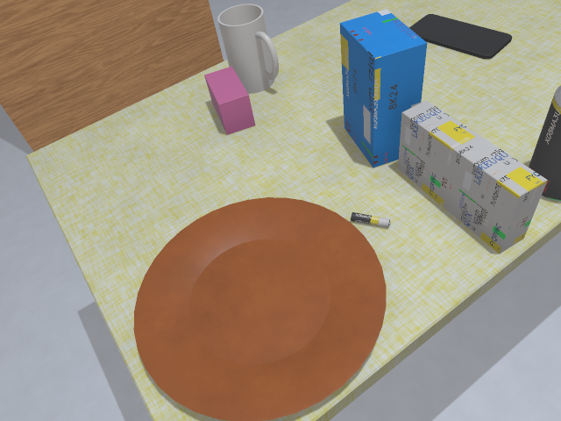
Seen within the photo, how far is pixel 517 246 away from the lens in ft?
1.612

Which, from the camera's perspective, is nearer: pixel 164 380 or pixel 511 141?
pixel 164 380

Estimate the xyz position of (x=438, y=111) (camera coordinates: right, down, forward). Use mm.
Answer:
(177, -110, 517)

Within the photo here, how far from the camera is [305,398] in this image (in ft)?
1.318

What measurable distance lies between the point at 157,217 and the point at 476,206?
380 mm

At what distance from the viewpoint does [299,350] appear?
44.3 centimetres

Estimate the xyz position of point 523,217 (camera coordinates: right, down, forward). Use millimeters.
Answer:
(242, 7, 459)

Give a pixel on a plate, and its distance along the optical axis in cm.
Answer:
(259, 309), 48.0 cm

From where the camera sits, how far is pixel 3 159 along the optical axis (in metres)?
1.785

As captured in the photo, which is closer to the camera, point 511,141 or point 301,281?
point 301,281

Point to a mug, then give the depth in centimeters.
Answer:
(249, 46), 69.3 centimeters

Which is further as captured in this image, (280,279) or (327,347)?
(280,279)

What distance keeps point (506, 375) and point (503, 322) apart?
5.09 inches

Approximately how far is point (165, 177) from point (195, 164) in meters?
0.045

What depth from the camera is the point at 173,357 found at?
1.471 feet

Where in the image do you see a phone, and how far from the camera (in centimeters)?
(461, 36), 76.5 centimeters

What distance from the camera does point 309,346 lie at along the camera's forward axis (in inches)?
17.44

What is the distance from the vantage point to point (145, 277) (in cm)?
51.2

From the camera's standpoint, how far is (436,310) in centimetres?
45.5

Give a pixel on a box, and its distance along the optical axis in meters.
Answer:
(469, 175), 0.472 meters

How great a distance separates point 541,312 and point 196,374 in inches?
37.31
